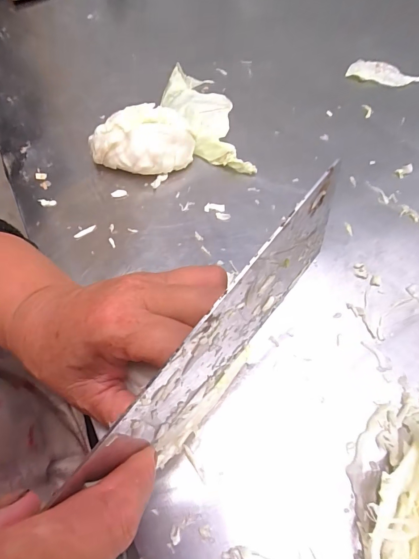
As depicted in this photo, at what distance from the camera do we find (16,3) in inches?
20.43

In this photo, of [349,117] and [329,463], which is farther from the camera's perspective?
[349,117]

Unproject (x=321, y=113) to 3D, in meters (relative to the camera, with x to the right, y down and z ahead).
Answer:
(0.120, -0.178, 0.370)

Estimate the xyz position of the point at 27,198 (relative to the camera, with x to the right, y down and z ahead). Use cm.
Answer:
(-16.6, -7.3, 30.2)

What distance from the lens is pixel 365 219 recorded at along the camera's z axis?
0.959 feet

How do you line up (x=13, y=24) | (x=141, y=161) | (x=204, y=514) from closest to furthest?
(x=204, y=514) → (x=141, y=161) → (x=13, y=24)

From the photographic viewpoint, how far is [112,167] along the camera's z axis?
306 millimetres

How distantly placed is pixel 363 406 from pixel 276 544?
9.1 centimetres

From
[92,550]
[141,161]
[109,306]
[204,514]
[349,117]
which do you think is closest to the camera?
[92,550]

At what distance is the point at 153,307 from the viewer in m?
0.16

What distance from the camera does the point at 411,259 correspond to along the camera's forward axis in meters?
0.27

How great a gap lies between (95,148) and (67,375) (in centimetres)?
21.4

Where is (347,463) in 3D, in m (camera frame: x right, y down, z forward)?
(0.078, 0.105, 0.191)

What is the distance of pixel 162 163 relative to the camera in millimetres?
297

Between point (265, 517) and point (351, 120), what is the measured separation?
372mm

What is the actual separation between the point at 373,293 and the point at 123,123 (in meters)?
0.24

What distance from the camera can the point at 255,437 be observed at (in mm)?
198

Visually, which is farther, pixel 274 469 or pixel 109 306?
pixel 274 469

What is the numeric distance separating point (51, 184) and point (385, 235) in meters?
0.30

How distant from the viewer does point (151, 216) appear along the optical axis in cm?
28.7

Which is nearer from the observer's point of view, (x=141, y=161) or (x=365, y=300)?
(x=365, y=300)

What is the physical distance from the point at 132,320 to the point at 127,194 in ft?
0.58

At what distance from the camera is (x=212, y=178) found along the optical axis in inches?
12.40
